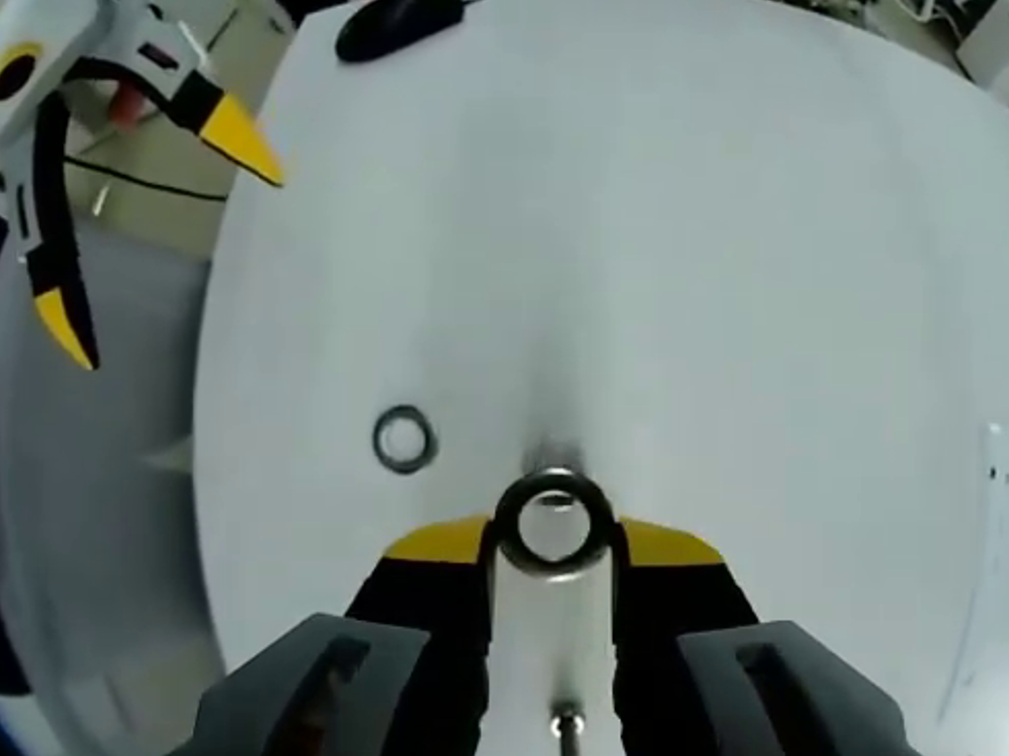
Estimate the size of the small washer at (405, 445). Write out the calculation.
Physical size ≈ 3.4 cm
Edge pixels: (387, 409), (418, 470)
Size in pixels = √((418 − 387)² + (470 − 409)²) = 68 px
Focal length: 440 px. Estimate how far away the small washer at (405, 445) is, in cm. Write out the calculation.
Depth = focal length × physical size / size in pixels = 440 × 3.4 / 68 = 22.0 cm
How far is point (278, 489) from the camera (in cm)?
20.0
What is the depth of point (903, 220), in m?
0.236
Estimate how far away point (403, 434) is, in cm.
20.8
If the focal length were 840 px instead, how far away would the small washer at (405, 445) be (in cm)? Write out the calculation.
Depth = focal length × physical size / size in pixels = 840 × 3.4 / 68 = 42.0 cm
